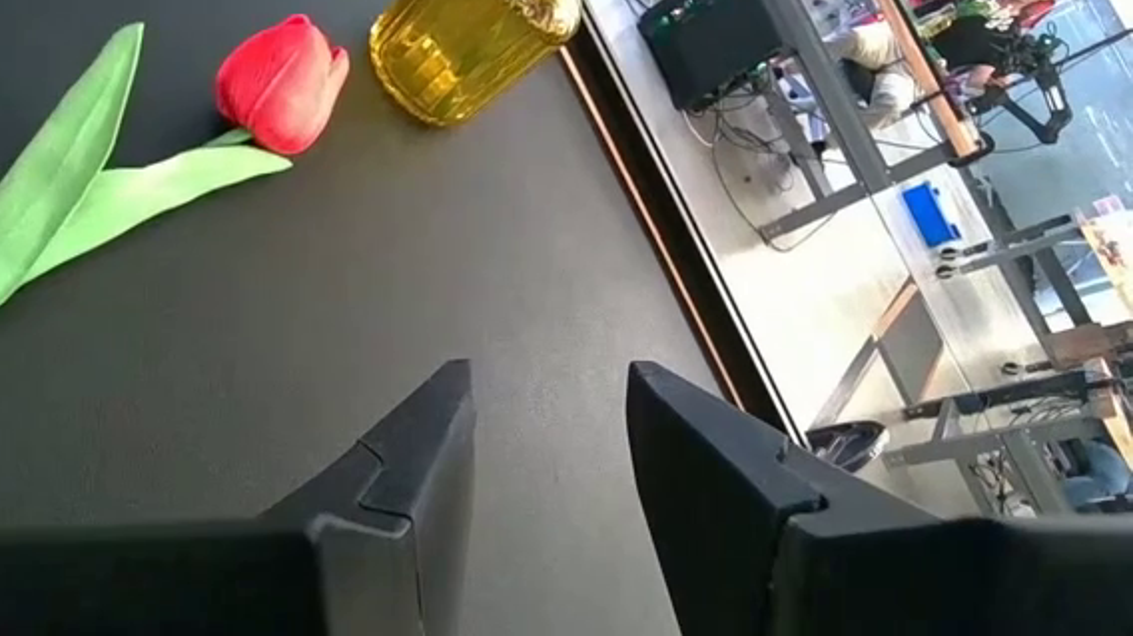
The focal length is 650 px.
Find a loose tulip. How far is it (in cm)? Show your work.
Position in the image: (280, 82)
Opposite edges: (244, 129), (326, 37)
Span in the image = √((326 - 244)² + (129 - 37)²) = 123 px
Real span ≈ 4.1 cm
Distance from the camera = focal length × real span / span in the image = 650 × 4.1 / 123 = 21.7 cm
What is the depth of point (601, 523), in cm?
27.1
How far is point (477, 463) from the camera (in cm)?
23.8
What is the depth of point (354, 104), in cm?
26.5
